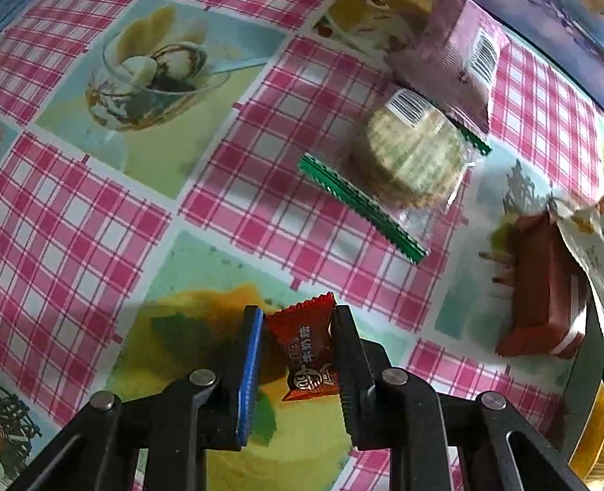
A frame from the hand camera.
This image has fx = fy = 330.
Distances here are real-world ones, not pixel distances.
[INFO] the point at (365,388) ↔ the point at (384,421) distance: 10 millimeters
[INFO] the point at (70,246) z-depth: 129 millimeters
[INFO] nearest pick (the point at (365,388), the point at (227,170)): the point at (365,388)
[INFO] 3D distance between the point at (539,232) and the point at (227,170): 155 millimeters
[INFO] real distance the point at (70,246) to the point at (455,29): 223 millimeters
